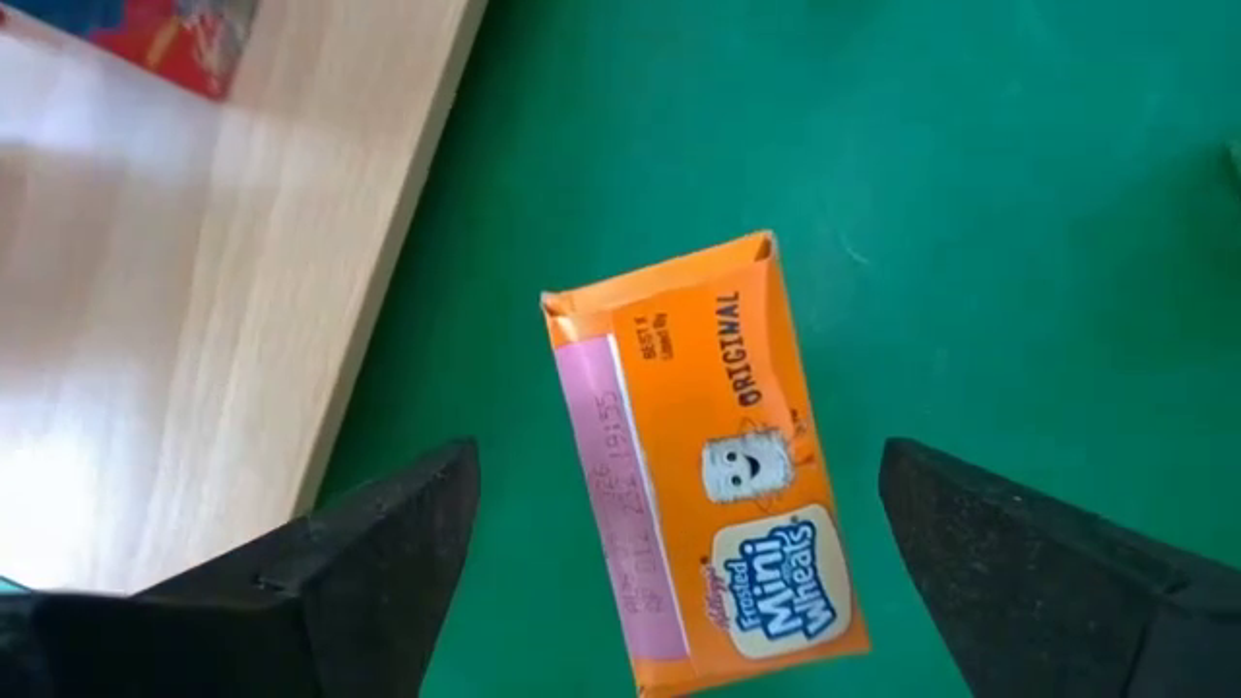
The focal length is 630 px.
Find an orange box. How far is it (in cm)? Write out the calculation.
Pixel: (673, 340)
Endpoints: (590, 494), (817, 440)
Size in pixels = √((817 - 590)² + (494 - 440)²) = 233 px
Physical size ≈ 3.9 cm
Depth = focal length · physical size / size in pixels = 630 · 3.9 / 233 = 10.5 cm
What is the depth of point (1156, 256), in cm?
20.7
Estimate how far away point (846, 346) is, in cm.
21.9
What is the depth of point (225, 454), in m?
0.198
